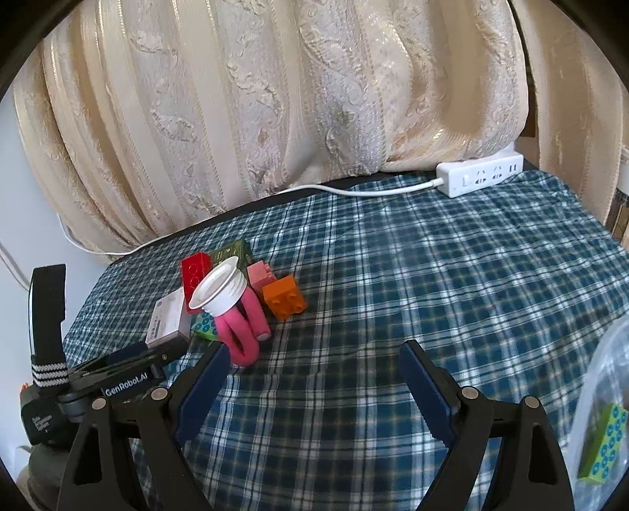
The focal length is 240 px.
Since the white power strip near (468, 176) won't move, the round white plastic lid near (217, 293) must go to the right in the image to meet it.
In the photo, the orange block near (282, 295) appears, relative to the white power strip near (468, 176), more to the left.
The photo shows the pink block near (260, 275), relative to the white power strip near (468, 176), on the left.
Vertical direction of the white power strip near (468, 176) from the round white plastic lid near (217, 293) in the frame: up
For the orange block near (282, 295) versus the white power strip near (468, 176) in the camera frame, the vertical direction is down.
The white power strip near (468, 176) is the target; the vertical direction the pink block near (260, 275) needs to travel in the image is up.
